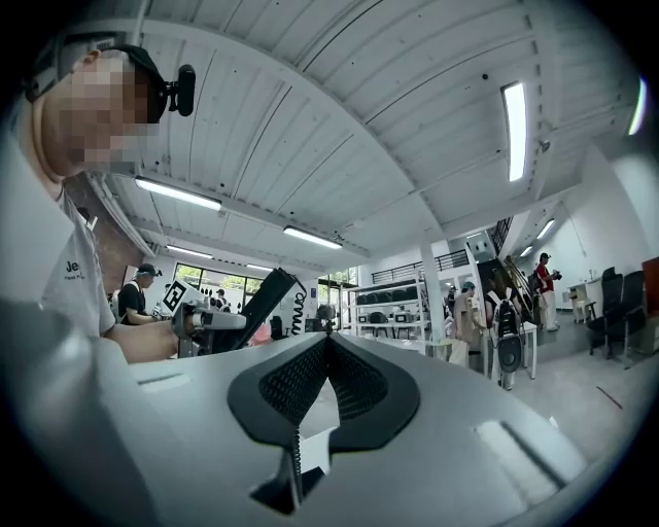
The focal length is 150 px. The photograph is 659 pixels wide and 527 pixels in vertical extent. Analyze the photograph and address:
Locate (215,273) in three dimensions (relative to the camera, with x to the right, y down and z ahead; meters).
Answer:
(-4.172, 0.550, 4.872)

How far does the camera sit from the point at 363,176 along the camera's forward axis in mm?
1851

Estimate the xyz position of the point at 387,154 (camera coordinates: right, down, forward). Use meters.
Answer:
(0.557, -1.017, 1.320)

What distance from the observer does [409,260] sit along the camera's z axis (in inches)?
295.64

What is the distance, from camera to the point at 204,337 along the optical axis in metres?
0.209

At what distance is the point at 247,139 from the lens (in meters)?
1.293

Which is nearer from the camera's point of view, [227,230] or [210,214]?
[210,214]

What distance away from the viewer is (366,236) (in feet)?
11.205

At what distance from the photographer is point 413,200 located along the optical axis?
2.222 meters

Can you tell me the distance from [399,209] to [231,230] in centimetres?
337.2

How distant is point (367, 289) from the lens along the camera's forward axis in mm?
3759

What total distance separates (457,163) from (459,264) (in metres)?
7.541

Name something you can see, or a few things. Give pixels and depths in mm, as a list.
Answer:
- handset [265, 302]: 247 mm

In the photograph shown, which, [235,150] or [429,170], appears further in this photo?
[429,170]

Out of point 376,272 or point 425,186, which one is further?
point 376,272

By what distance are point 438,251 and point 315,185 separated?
8354 millimetres

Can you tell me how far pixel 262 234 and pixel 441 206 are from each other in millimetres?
3563

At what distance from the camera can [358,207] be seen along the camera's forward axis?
2.457 meters
